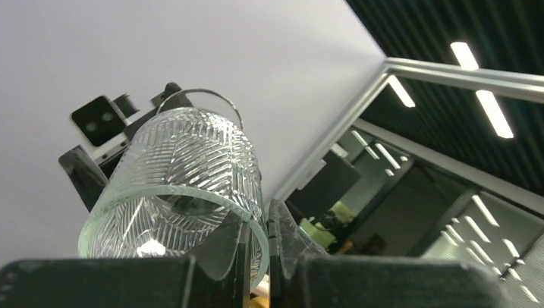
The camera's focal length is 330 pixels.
closer to camera: point (30, 146) or point (349, 102)? Use a full sentence.
In the comparison between point (30, 146) and point (349, 102), the closer to the camera is point (30, 146).

closer to camera: point (478, 219) or point (268, 187)? Use a full sentence.
In the comparison between point (478, 219) and point (268, 187), the closer to the camera is point (268, 187).

closer to camera: point (256, 36) or point (404, 141)? Use a full sentence.
In the comparison between point (256, 36) and point (404, 141), the closer to the camera is point (256, 36).

Where along the depth axis is point (476, 230), counting from the camera? Use a full sentence.
Judging by eye, point (476, 230) is 4051 mm from the camera.

So how far is point (30, 146) from point (268, 187)? Use a full sentence.
The distance from point (30, 146) to point (268, 187) is 531 mm.

